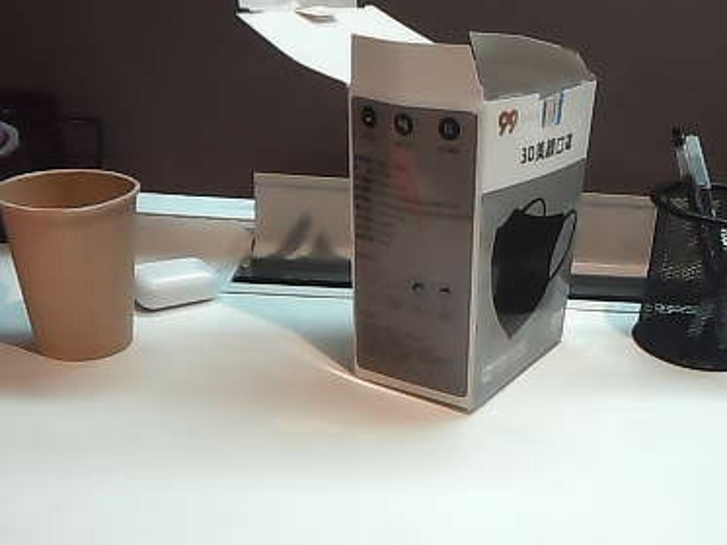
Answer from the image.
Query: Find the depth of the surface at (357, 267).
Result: The picture puts the surface at (357, 267) at a depth of 0.495m.
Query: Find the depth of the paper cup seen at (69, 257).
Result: The picture puts the paper cup seen at (69, 257) at a depth of 0.505m.
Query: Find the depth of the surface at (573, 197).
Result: The picture puts the surface at (573, 197) at a depth of 0.518m.
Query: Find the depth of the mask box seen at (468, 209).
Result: The picture puts the mask box seen at (468, 209) at a depth of 0.439m.
